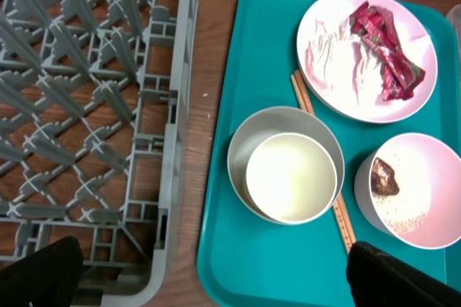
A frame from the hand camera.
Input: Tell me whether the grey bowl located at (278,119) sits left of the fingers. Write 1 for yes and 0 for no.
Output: 0
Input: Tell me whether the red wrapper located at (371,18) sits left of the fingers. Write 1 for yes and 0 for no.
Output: 0
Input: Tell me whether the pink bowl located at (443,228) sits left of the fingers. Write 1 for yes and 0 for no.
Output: 0
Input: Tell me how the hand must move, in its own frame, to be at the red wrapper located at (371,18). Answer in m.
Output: Shift 0.194 m right, 0.074 m up and 0.313 m forward.
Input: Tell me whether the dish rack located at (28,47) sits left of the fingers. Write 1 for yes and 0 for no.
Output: 1
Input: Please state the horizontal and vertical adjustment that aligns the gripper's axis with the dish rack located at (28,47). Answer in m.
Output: The in-plane displacement from the gripper axis to the dish rack located at (28,47) amounts to 0.185 m left and 0.048 m up.
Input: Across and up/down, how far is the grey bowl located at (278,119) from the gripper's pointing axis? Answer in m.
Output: The in-plane displacement from the gripper axis to the grey bowl located at (278,119) amounts to 0.066 m right and 0.024 m down.
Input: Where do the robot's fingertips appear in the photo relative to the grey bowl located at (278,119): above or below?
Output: The robot's fingertips appear below the grey bowl located at (278,119) in the photo.
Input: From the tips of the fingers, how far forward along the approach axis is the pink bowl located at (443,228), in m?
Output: 0.160 m more.
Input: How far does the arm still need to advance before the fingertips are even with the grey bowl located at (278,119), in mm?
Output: The grey bowl located at (278,119): 210 mm.
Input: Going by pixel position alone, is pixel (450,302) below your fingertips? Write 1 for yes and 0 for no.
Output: 1.
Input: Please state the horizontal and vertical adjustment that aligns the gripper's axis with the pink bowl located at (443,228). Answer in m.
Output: To center the pink bowl located at (443,228) on the tool axis, the gripper moves 0.245 m right and 0.129 m down.
